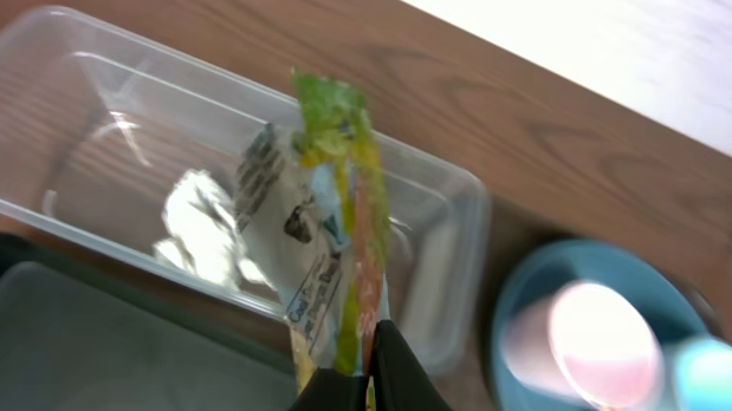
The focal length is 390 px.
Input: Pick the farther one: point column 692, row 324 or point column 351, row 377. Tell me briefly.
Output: Looks like point column 692, row 324.
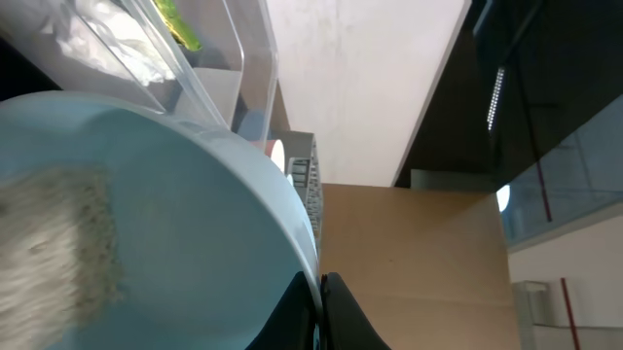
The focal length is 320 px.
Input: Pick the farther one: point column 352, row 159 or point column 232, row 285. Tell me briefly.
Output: Looks like point column 352, row 159.
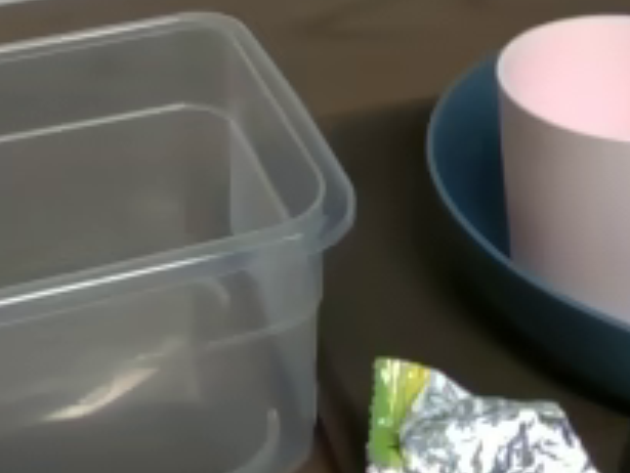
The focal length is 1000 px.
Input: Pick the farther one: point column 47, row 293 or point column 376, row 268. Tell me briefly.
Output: Looks like point column 376, row 268.
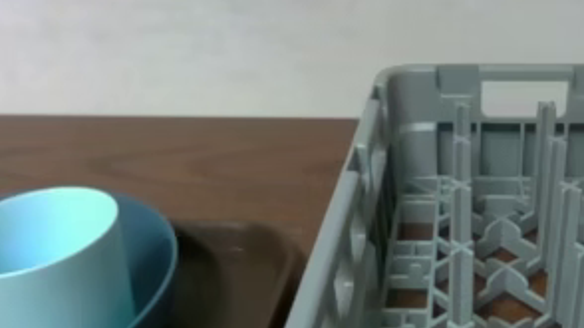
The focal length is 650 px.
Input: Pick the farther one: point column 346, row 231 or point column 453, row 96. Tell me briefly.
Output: Looks like point column 453, row 96.
